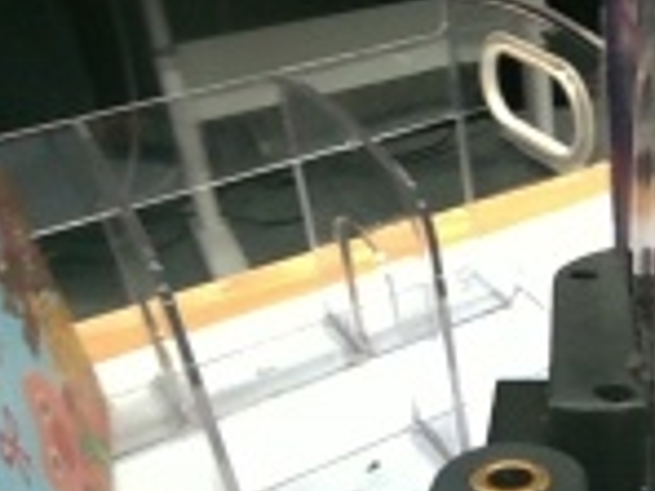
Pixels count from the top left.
**Question:** How far does the spot at (68, 42) lie from the point of view of this shot? [centimeters] Just the number.
**Answer:** 162.4

**Question:** How far does the spot at (219, 24) lie from the point of view of this shot? [centimeters] Just the number.
**Answer:** 200.3

**Question:** How far does the spot at (11, 183) lie from the point of view of this shot? [centimeters] Just the number.
**Answer:** 39.1

